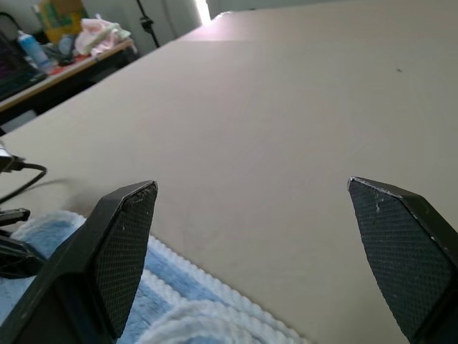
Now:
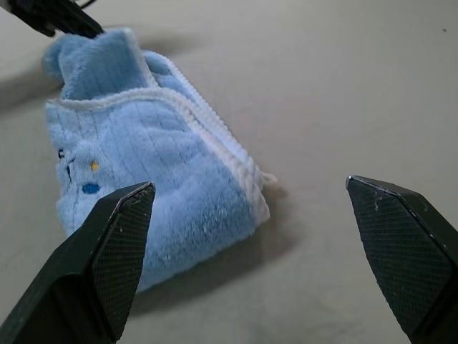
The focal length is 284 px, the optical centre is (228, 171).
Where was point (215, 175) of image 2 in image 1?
out of view
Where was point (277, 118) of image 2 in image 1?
[267, 227]
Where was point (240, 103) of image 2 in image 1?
[218, 216]
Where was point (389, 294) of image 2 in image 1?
on the gripper
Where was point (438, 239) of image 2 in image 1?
on the gripper
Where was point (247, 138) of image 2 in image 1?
[239, 269]
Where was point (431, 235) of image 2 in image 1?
on the gripper
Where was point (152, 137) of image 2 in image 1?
hidden
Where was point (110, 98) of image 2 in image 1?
hidden
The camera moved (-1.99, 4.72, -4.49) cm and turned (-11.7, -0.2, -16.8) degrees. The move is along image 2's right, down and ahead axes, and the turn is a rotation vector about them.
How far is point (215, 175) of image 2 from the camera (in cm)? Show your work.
Same point in image 1: out of view, so can't triangulate
Depth ≈ 14.3 cm
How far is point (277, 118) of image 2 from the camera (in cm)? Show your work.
Same point in image 1: (267, 227)
Lens distortion: small
With the camera's turn undone = (267, 227) rotated by (11.7, 0.2, 16.8) degrees = (258, 178)
Parallax in y = 178 - 118 = 60 px
Pixels from centre = 178 - 171 = 7 px
Depth = (focal length * move down - pixels from centre * move ahead) / parallax = (284 * 4.72 - 7 * (-4.49)) / 60 = (1340.48 - (-31.43)) / 60 = 1371.91 / 60 = 22.9 cm
